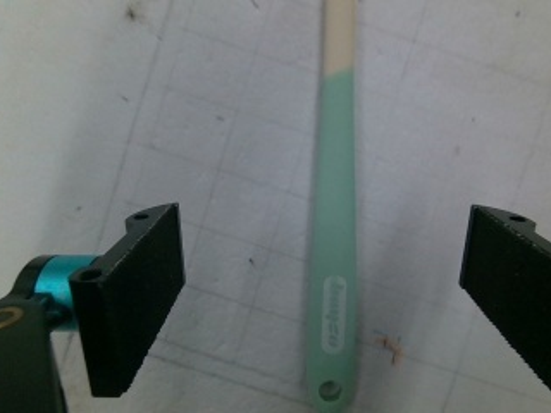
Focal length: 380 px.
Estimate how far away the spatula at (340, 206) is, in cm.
12.3
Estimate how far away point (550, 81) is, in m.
0.120
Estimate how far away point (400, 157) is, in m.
0.121
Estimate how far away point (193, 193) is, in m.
0.122
